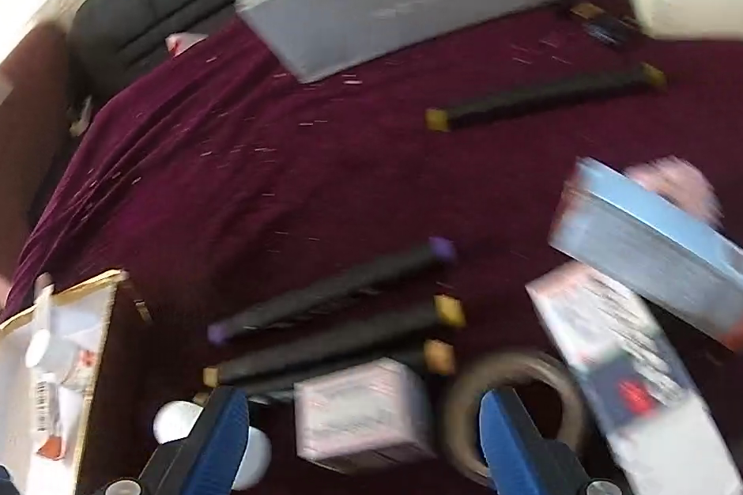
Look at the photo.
The true length of the small box, not its pixel size, is 5.6 cm.
The physical width of the small box comes out to 4.0 cm.
Between the small box and the maroon cloth, the one more in the foreground is the small box.
